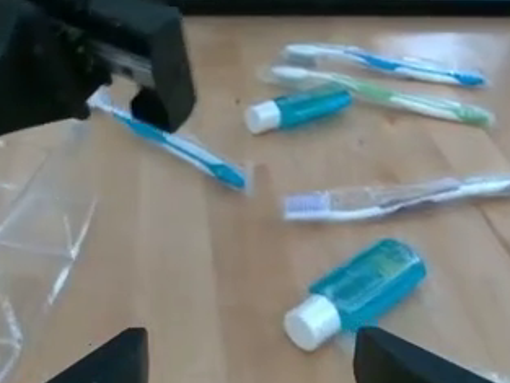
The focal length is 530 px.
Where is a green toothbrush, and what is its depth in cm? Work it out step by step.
Position in the image: (440, 108)
Endpoints: (267, 70), (493, 118)
Span in pixels = √((493 - 267)² + (118 - 70)²) = 231 px
Physical span ≈ 19.4 cm
Distance = focal length · physical span / span in pixels = 530 · 19.4 / 231 = 44.5 cm
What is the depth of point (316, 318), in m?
0.267
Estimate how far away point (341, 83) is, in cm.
45.0
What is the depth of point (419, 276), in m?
0.297
